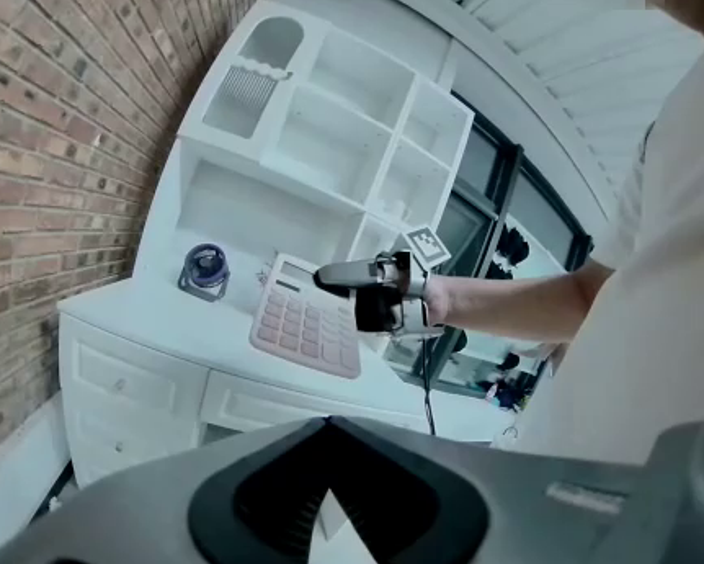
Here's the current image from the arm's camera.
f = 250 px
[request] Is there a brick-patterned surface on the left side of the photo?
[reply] Yes, there is.
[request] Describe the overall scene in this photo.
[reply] A white desk with drawers and a shelving unit stands beside a brick-patterned wall, with a few items on its top. A person in a pale top reaches in from the right with a device on their hand, and a dark-framed window or glass door is behind them. Dark gripper parts fill the bottom edge of the view.
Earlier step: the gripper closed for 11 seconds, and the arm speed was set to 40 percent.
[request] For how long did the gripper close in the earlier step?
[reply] 11 seconds
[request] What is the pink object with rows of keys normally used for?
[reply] Doing arithmetic
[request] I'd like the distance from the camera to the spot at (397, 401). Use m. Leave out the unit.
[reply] 0.682
